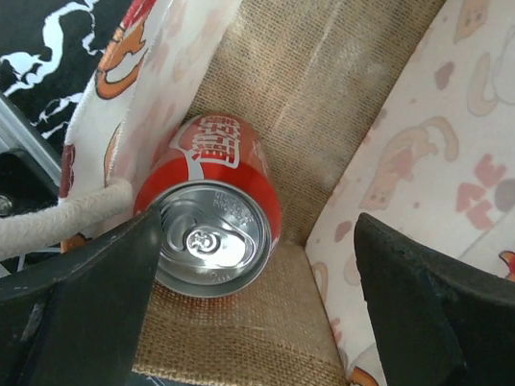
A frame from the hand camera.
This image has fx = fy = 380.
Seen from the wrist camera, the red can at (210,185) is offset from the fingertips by 1.7 cm left.
